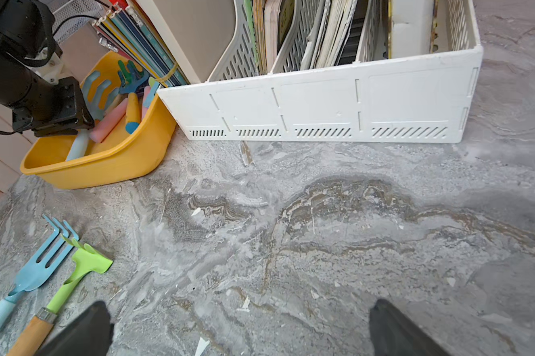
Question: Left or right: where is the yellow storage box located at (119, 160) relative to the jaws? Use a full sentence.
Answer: In the photo, the yellow storage box located at (119, 160) is found to the left of the gripper.

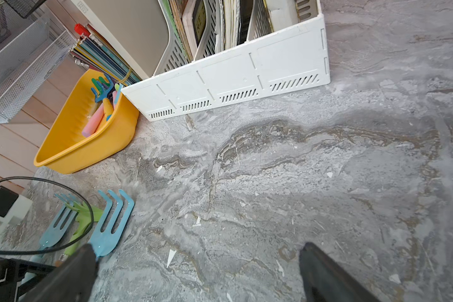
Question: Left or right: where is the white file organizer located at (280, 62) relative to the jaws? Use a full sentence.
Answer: In the photo, the white file organizer located at (280, 62) is found to the right of the gripper.

